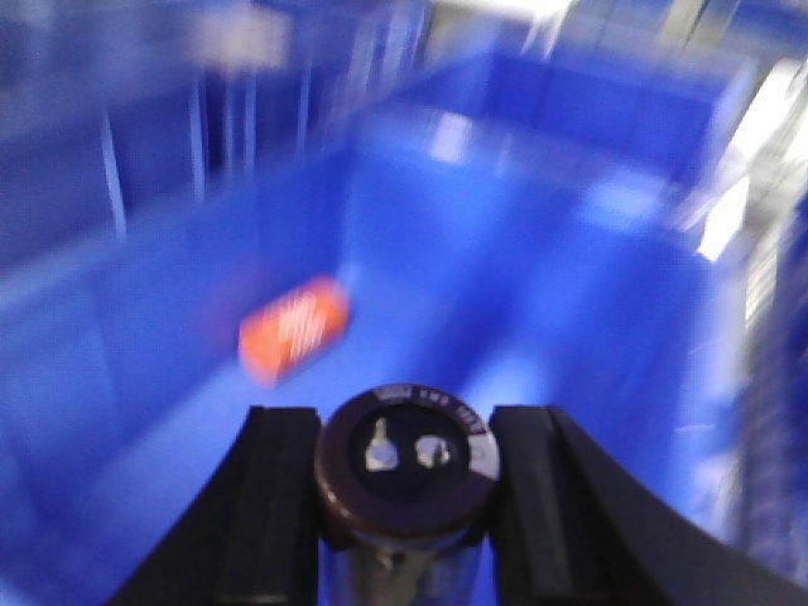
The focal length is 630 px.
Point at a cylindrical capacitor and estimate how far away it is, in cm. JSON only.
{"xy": [405, 460], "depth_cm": 9.4}
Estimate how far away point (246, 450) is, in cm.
9.5
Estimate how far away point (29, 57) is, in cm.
66.4
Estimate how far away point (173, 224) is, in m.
0.365
